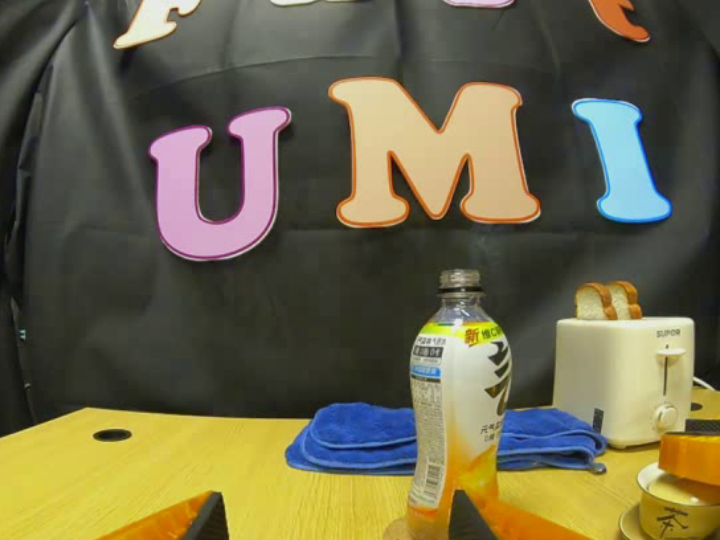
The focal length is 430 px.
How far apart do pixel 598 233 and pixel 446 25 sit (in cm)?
59.9

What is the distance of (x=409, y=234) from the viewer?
0.711m

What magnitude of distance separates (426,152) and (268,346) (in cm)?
47.2

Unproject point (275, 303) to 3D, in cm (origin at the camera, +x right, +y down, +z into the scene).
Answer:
(-14.3, 6.4, 71.1)

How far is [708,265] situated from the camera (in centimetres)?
66.6

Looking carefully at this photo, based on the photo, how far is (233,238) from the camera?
734 millimetres

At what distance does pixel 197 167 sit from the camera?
2.526 feet

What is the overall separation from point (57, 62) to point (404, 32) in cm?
90.5

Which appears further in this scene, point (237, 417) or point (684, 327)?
point (237, 417)

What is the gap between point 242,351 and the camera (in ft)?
2.308

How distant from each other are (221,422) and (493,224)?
59.3 centimetres

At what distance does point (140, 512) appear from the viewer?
0.279m

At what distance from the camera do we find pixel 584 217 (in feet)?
2.384

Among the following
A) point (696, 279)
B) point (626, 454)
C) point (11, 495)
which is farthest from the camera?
point (696, 279)

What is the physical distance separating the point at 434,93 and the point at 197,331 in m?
0.674

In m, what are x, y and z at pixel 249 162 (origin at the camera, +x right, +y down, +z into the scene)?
(-0.203, -0.233, 0.753)

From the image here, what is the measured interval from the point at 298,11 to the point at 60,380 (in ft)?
3.535

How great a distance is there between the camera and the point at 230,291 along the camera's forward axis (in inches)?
28.38

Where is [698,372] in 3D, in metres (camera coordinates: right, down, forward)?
(0.682, 0.206, 0.628)

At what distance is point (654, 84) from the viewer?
769 millimetres

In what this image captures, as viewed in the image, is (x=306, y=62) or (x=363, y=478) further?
(x=306, y=62)

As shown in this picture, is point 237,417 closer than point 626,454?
No

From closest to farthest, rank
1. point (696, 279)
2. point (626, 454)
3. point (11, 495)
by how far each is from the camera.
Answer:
point (11, 495), point (626, 454), point (696, 279)
